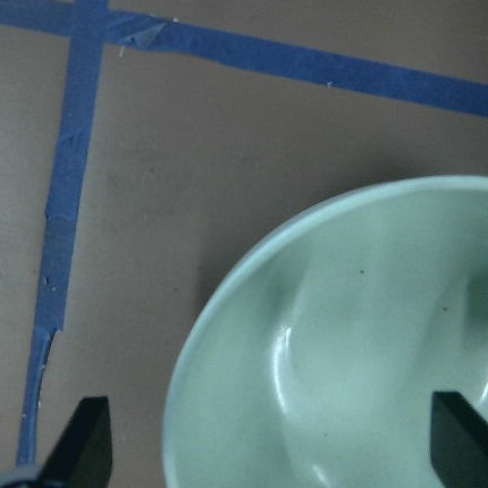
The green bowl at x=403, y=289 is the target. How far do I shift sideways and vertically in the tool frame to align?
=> 5 cm right, 3 cm up.
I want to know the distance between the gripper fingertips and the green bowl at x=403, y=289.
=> Approx. 6 cm.
